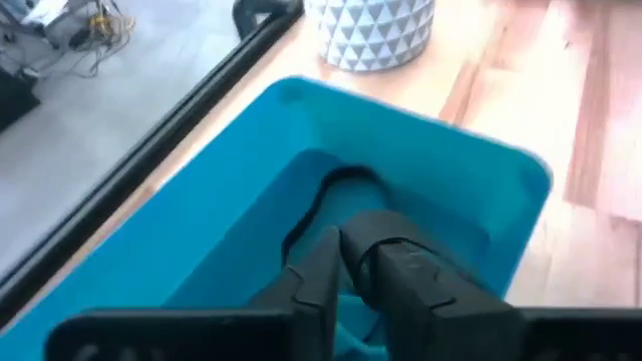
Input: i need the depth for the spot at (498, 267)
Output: 16.7 centimetres or so.
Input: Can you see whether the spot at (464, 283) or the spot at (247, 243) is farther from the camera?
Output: It's the spot at (247, 243).
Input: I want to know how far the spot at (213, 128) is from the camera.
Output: The spot at (213, 128) sits about 32.2 centimetres away.
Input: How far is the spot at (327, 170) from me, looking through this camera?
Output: The spot at (327, 170) sits about 26.4 centimetres away.
